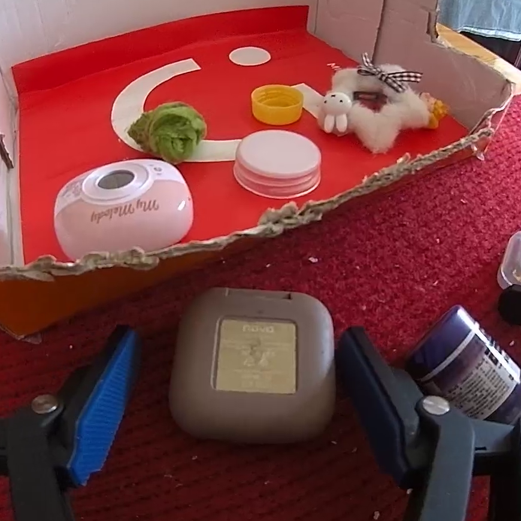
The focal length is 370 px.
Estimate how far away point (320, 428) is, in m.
0.092
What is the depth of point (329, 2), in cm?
26.7
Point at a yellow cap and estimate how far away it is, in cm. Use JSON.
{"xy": [276, 105], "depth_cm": 21.1}
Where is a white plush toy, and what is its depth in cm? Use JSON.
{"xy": [336, 103], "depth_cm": 17.9}
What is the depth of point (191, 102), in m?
0.216
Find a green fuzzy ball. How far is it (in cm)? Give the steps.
Position in the image: (170, 132)
Edge pixels: (148, 153), (193, 108)
Span in pixels = sqrt((193 - 148)^2 + (153 - 108)^2) = 64 px
Real span ≈ 2.9 cm
Depth = focal length * real span / span in pixels = 370 * 2.9 / 64 = 16.8 cm
